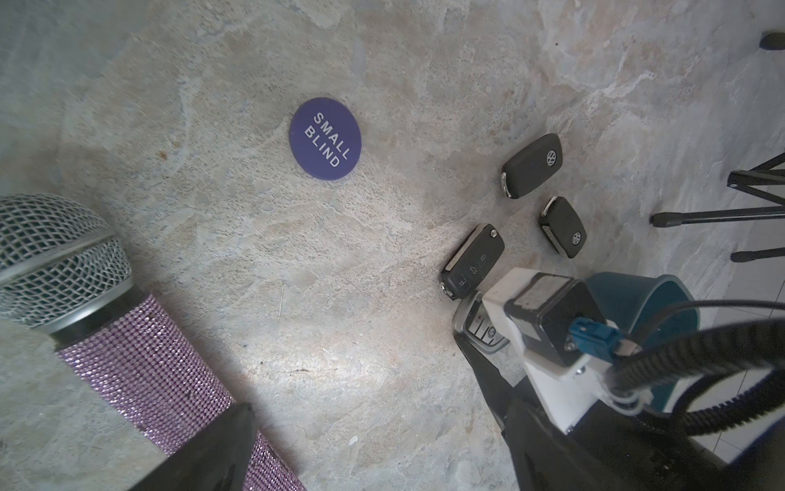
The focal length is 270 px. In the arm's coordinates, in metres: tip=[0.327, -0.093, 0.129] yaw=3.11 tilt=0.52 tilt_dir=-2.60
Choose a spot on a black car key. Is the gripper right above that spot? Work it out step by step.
Black car key: pixel (481, 249)
Where the gripper would land: (313, 301)
Gap right in the image ~ 0.137 m
Gap up in the image ~ 0.027 m
Image right, in the arm's axes = (cos(yaw), sin(yaw)) = (cos(3.11), sin(3.11)) = (-1.000, 0.032)
Image up, in the arm's axes = (-sin(yaw), cos(yaw)) = (-0.032, -1.000)
Move = gap right * image right + gap up * image up = 0.137 * (-1.000, 0.032) + 0.027 * (-0.032, -1.000) = (-0.138, -0.023) m
Target = tip + move = (0.327, -0.093) + (-0.138, -0.023) = (0.189, -0.116) m
Length of the move = sqrt((-0.138)**2 + (-0.023)**2) = 0.140 m
Lined up (within 0.02 m)? 0.140 >= 0.02, so no
